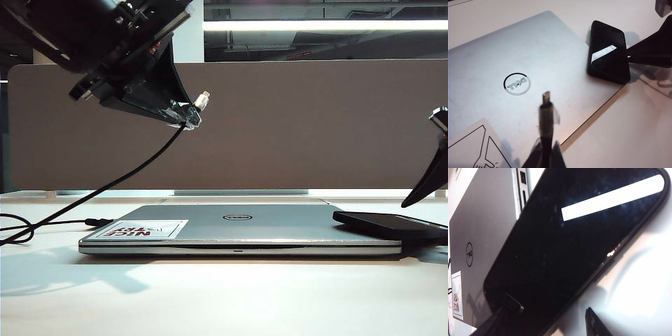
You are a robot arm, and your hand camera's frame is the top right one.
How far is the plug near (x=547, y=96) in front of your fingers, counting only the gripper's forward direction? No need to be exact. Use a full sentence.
Measured along the approach axis, the fingertips are short of the plug near (x=547, y=96) by 14 centimeters.
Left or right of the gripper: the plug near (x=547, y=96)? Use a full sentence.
With the gripper as reference, the plug near (x=547, y=96) sits to the left.
